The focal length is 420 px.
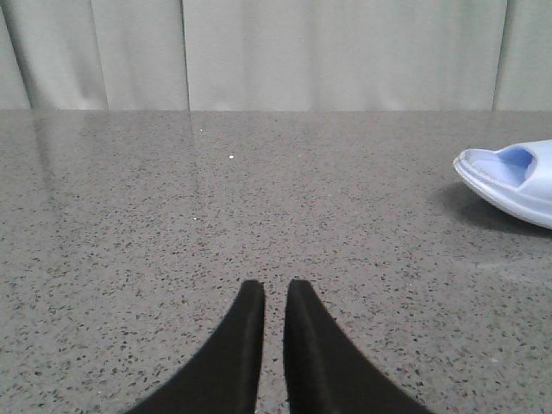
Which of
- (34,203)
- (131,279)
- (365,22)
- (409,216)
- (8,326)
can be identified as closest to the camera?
(8,326)

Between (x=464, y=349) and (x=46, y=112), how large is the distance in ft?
2.036

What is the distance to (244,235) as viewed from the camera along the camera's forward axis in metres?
0.305

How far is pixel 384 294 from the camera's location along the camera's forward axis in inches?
9.64

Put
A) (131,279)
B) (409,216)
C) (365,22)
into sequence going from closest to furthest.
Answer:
(131,279)
(409,216)
(365,22)

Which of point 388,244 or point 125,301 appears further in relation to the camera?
point 388,244

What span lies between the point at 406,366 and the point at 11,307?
21.0 cm

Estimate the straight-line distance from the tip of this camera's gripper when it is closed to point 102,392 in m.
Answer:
0.117

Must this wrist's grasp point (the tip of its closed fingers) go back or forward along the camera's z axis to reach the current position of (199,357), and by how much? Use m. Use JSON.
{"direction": "back", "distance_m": 0.041}

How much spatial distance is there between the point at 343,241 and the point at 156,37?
1.354 ft

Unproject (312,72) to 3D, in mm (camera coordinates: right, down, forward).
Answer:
(51, -165, 597)

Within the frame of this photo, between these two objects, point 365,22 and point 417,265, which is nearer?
point 417,265

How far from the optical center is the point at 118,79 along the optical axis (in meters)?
0.588

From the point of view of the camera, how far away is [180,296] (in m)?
0.244

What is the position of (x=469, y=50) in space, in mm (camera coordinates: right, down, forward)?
(260, -188, 578)

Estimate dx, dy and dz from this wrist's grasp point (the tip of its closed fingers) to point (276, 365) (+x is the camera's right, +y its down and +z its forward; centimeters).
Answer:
(0.0, 4.9, 8.3)

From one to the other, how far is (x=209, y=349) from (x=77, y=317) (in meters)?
0.182

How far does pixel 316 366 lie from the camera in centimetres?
7.4

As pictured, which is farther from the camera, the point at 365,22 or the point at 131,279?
the point at 365,22

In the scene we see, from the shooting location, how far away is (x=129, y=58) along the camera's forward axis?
0.577 meters

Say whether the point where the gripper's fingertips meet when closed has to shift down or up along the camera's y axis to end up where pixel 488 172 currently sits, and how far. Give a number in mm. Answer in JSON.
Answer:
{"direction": "up", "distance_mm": 46}

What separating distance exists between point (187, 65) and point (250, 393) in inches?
22.39

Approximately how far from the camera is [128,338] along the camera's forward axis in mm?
215

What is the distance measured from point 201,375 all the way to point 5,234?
0.992 feet

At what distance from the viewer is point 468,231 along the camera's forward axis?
0.306 metres

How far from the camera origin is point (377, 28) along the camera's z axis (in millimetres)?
572

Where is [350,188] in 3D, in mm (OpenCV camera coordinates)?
(66, -1, 377)
